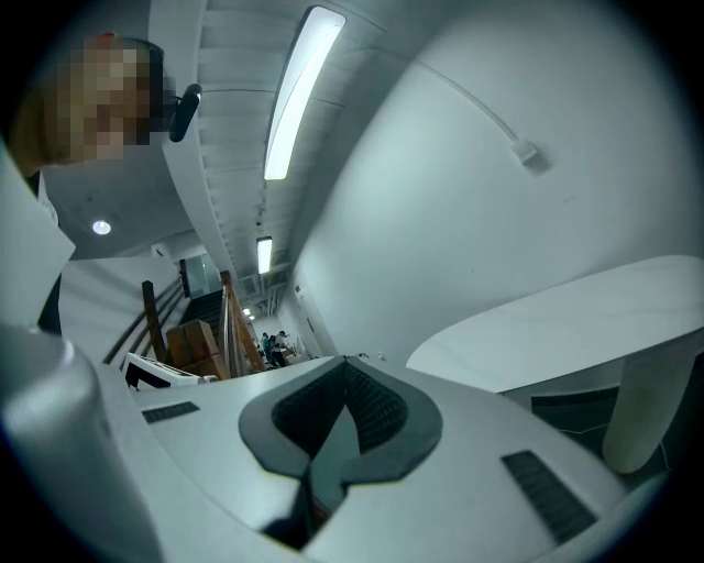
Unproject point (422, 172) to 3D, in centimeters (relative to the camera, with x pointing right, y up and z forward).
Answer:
(40.8, 61.1, 82.2)

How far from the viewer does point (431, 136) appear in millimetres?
692

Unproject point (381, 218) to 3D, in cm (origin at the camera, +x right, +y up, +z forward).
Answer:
(21.6, 44.7, 119.6)

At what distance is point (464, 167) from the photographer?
639 mm

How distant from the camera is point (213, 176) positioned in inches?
43.37

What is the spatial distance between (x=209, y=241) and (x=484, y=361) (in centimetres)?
249.9

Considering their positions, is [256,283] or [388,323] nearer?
[388,323]

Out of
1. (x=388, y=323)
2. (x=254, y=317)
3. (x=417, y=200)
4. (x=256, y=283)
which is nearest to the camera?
(x=417, y=200)

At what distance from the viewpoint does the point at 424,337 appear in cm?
120.8

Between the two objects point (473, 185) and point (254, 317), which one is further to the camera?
point (254, 317)

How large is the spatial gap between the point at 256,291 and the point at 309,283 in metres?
2.193

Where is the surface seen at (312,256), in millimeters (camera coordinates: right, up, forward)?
(-580, 308, 2390)

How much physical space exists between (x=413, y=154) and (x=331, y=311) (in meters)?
2.159

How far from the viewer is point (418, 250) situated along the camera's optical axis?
1.030m

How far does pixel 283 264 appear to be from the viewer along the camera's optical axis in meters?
3.301

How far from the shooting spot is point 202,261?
5385 millimetres

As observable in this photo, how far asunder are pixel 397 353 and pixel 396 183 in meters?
1.496

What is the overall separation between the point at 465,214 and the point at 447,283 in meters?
0.413

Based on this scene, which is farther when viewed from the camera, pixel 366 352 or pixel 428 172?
pixel 366 352

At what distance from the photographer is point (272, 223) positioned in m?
2.254

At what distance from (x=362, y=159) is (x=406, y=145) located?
1.339 feet

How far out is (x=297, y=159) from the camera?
4.739ft

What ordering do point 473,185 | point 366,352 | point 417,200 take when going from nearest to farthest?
point 473,185, point 417,200, point 366,352
